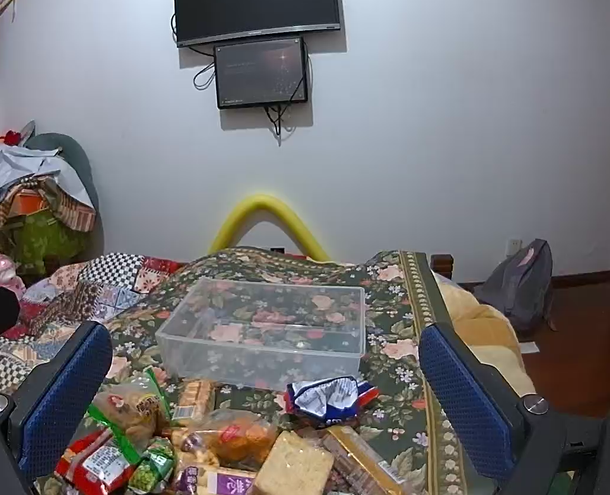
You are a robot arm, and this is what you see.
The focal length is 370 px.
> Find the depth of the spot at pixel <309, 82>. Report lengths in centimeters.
Estimated at 146.3 centimeters.
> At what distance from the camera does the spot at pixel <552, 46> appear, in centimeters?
Roughly 128.0 centimeters from the viewpoint.
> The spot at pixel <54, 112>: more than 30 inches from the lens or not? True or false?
True.
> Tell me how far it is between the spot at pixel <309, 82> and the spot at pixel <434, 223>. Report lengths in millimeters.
roughly 851 millimeters
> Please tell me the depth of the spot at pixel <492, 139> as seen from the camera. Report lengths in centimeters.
That's 148.5 centimeters.
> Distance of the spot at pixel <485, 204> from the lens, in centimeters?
159.8 centimeters.
